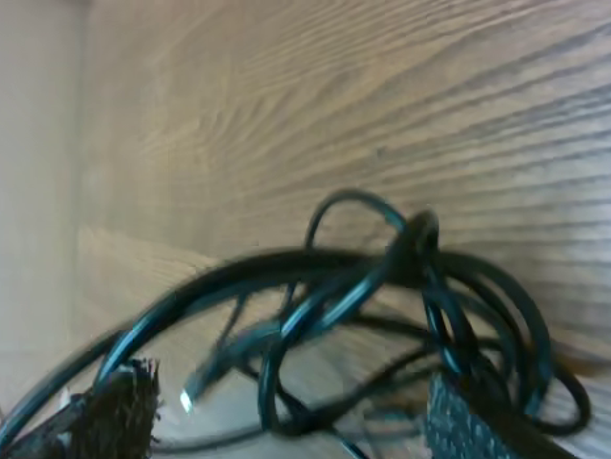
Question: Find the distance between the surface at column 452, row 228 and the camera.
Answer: I'd estimate 19.0 cm.

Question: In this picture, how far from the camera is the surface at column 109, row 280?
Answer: Roughly 58.6 cm from the viewpoint.

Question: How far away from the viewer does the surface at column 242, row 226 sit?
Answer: The surface at column 242, row 226 sits about 32.4 cm away.

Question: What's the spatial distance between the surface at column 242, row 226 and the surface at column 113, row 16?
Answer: My estimate is 47.4 cm.

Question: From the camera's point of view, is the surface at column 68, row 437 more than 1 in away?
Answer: Yep.

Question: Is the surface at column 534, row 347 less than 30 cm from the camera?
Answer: Yep.

